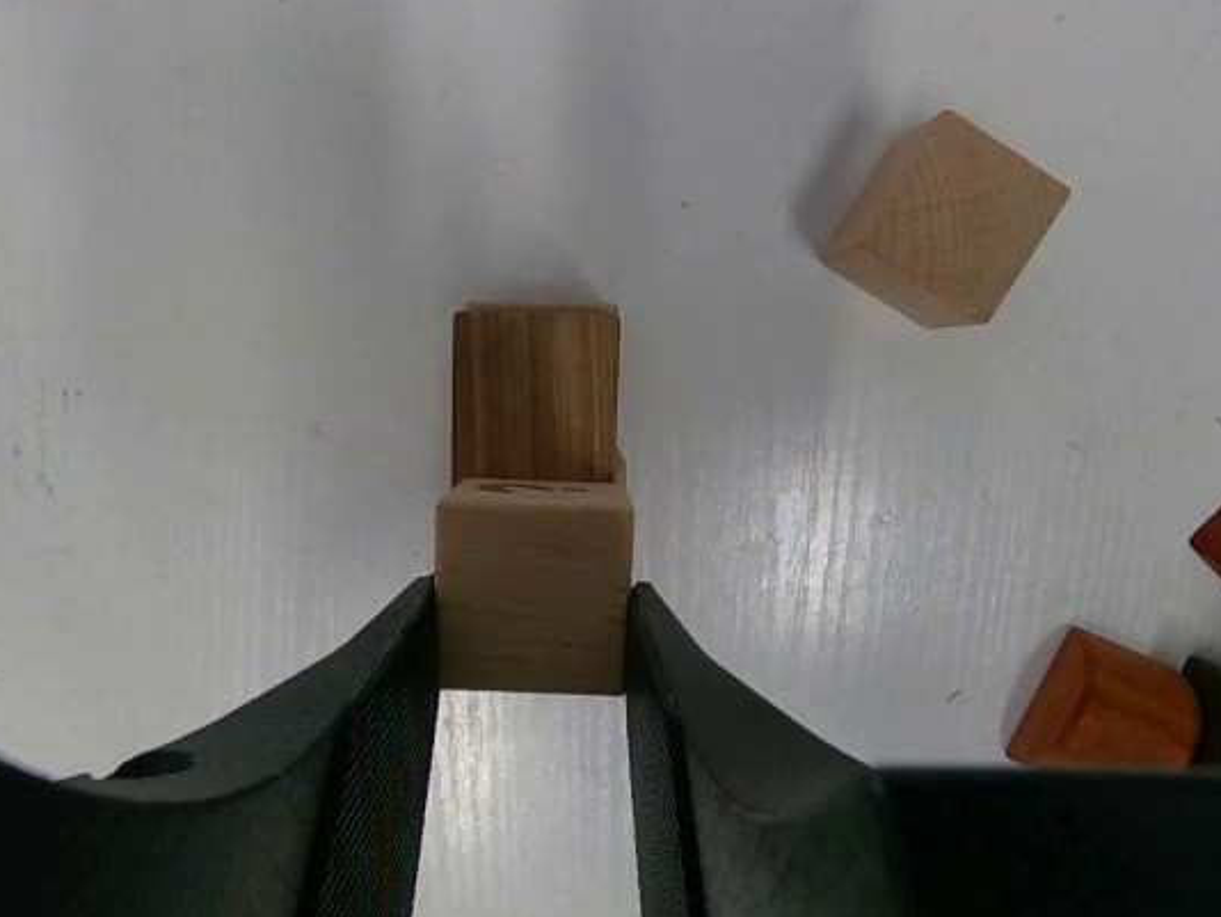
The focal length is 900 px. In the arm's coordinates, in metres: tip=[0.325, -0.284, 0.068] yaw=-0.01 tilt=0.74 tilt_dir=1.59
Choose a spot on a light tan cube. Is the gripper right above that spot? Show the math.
Light tan cube: pixel (531, 552)
Spot straight below the gripper: (532, 599)
Gap right in the image: about 0.001 m
Gap up in the image: about 0.011 m
Image right, in the arm's axes = (cos(yaw), sin(yaw)) = (cos(-0.01), sin(-0.01)) = (1.000, -0.010)
Image up, in the arm's axes = (-sin(yaw), cos(yaw)) = (0.010, 1.000)
Move = gap right * image right + gap up * image up = 0.001 * (1.000, -0.010) + 0.011 * (0.010, 1.000) = (0.001, 0.011) m
Target = tip + move = (0.325, -0.284) + (0.001, 0.011) = (0.326, -0.273) m
Distance to move = sqrt(0.001^2 + 0.011^2) = 0.011 m
Lined up (within 0.02 m)? 0.011 < 0.02, so yes
